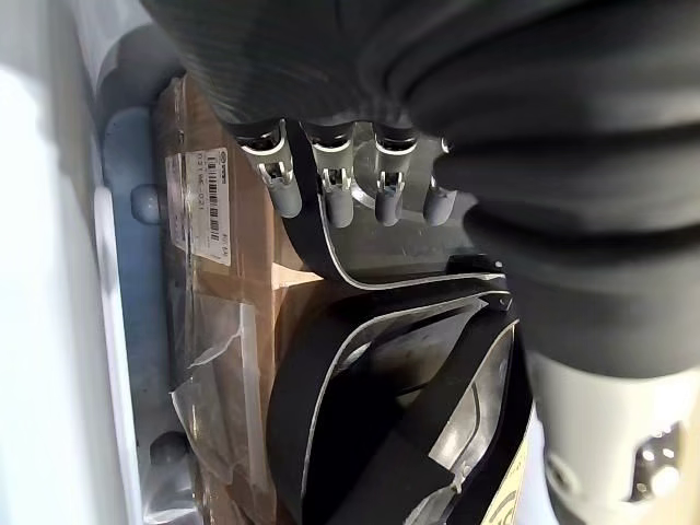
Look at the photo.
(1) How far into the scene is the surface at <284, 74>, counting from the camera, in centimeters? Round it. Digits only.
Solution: 7
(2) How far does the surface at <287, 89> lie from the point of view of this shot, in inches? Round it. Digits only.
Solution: 3
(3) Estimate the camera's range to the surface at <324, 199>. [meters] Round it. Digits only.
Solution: 0.16
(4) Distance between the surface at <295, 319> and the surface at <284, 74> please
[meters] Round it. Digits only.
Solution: 0.14
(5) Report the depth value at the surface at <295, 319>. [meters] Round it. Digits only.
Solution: 0.19
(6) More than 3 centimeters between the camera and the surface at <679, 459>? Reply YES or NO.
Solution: YES
